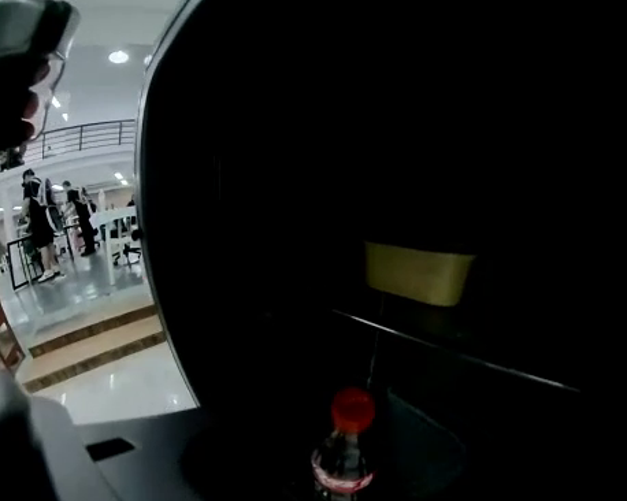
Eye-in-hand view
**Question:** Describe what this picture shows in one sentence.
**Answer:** A very dark interior holds a yellow tub and a bottle with a red cap, while a bright room with people, steps and a railing is visible on the left.

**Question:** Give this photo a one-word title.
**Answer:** Shadows

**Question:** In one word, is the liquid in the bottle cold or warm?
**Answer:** Unknown

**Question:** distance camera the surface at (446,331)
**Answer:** Approximately 0.12 meters

